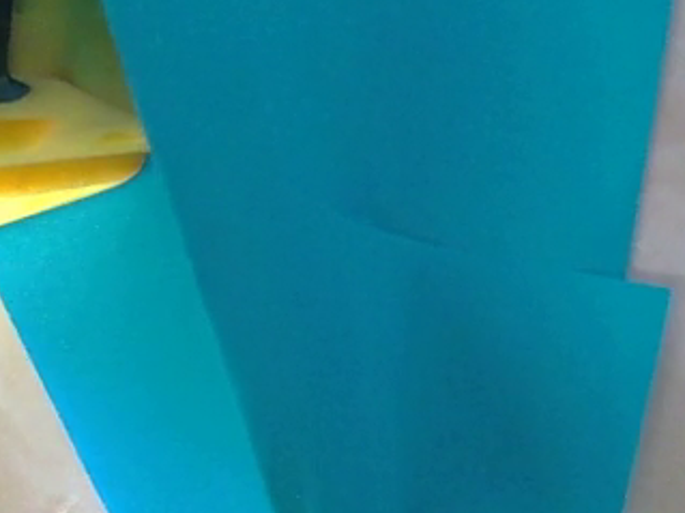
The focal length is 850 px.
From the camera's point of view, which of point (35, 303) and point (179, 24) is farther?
point (35, 303)

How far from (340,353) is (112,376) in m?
0.033

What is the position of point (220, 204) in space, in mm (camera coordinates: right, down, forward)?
(-15, -6, 107)

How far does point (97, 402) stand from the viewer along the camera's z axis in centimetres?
11.4

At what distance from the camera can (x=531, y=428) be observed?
96mm

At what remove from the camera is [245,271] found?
0.351 feet

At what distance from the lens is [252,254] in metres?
0.106

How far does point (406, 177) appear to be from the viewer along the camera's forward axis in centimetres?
10.6

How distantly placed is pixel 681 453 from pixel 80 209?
0.085 metres

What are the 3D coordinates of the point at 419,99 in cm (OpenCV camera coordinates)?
(1.0, -2.0, 10.7)

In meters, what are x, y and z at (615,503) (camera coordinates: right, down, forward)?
(0.031, 0.028, 0.093)

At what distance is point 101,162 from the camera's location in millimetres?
112

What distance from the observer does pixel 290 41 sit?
109 mm

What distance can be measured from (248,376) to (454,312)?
27 millimetres

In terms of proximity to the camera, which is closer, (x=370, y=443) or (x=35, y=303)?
(x=370, y=443)

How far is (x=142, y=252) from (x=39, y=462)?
0.032m

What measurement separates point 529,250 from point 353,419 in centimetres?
2.9

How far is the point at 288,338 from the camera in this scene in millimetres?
104

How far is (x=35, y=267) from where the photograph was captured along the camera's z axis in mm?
121

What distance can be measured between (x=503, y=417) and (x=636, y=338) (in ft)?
0.059
